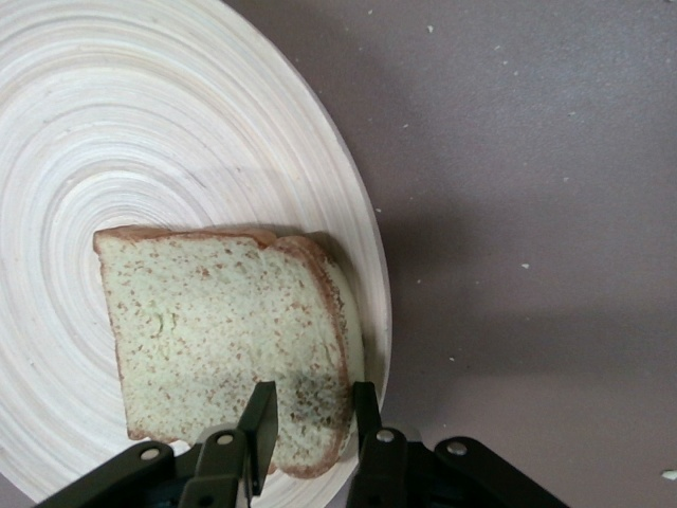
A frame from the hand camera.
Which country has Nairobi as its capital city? Kenya
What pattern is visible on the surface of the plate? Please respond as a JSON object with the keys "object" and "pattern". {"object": "plate", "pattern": "concentric rings"}
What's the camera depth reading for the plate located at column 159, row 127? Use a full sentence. The plate located at column 159, row 127 is at a depth of 19.6 centimeters.
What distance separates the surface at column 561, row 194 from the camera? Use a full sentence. Measured from the camera, the surface at column 561, row 194 is 16.4 centimeters away.
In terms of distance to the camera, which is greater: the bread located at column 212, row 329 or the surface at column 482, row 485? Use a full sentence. Looking at the bread located at column 212, row 329 and the surface at column 482, row 485, the one further back is the bread located at column 212, row 329.
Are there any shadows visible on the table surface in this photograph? Yes, soft dark shadows fall across the table surface to the right of the plate.
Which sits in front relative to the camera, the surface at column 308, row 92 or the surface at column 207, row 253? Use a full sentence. Between the surface at column 308, row 92 and the surface at column 207, row 253, the lens is nearest to the surface at column 308, row 92.
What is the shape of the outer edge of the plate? Round and curved
